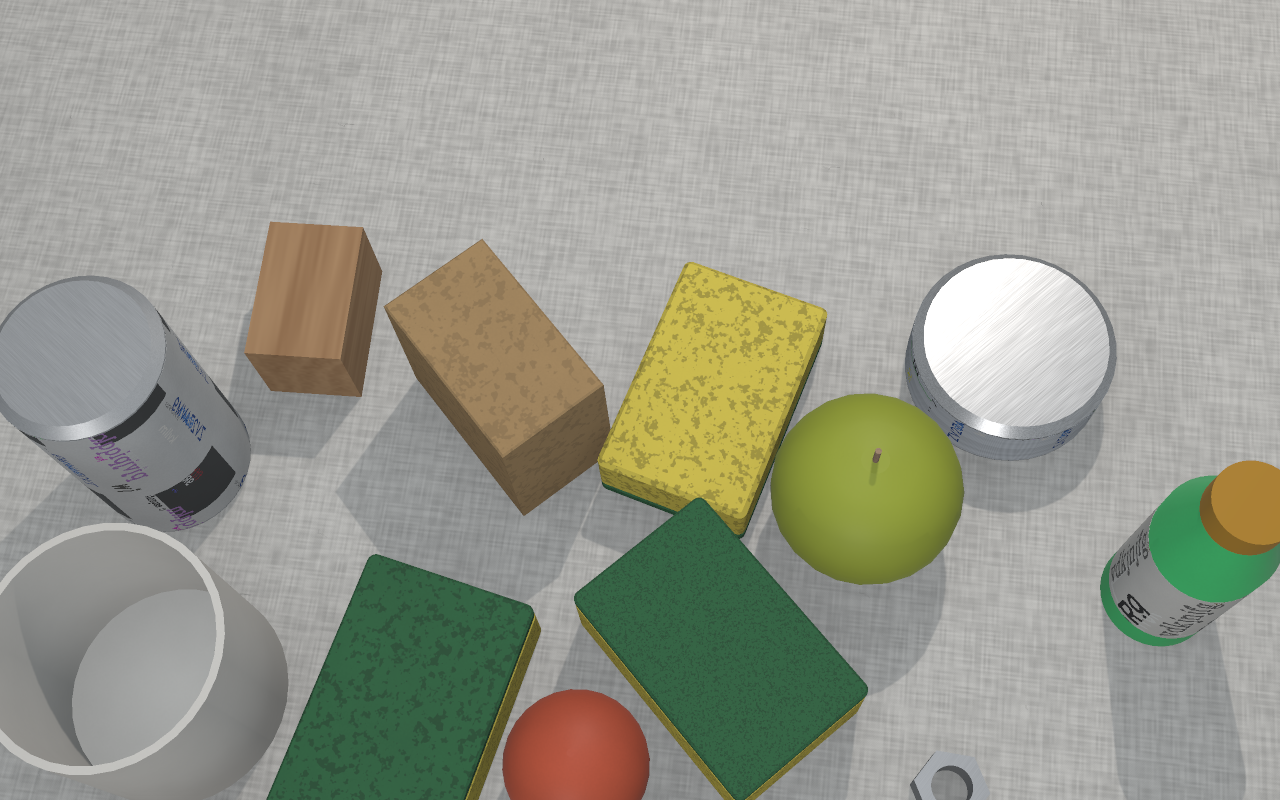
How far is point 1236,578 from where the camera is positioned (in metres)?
0.534

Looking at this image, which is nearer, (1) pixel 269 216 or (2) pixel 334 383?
(2) pixel 334 383

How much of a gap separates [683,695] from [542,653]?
0.076 meters

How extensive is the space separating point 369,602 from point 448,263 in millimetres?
139

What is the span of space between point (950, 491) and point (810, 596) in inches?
3.22

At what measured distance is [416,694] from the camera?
59.1cm

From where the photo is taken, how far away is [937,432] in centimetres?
59.7

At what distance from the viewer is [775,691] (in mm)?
579

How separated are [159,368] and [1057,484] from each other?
0.369 metres

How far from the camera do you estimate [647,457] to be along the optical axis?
0.625m

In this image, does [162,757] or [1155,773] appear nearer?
[162,757]

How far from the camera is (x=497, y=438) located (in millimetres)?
583

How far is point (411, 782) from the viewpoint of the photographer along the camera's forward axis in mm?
578

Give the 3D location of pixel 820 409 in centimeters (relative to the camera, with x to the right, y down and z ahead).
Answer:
(7.2, 0.4, 60.6)

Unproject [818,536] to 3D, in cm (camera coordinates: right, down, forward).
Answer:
(6.9, 5.3, 58.7)

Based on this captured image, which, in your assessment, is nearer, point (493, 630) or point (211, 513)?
point (493, 630)

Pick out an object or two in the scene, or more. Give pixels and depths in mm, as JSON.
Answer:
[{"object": "can", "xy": [1010, 356], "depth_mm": 633}, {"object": "sponge", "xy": [712, 396], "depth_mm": 634}]

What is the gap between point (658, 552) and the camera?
0.601 metres
